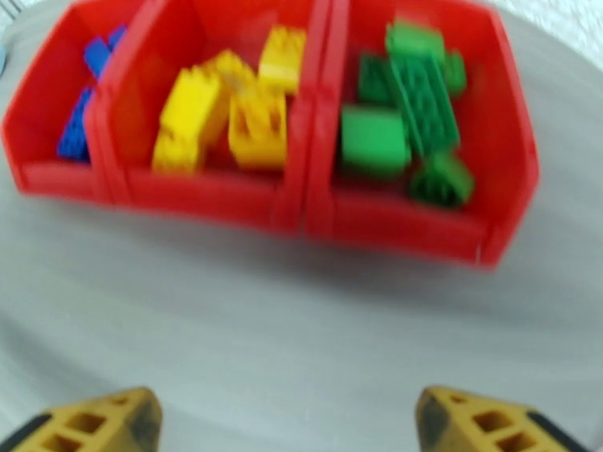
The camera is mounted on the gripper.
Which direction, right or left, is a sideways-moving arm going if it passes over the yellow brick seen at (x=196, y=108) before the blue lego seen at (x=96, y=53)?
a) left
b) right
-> a
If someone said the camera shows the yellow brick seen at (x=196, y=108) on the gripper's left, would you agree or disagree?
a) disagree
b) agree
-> b
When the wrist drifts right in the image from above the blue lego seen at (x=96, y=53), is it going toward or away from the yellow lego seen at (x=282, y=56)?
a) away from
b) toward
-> b
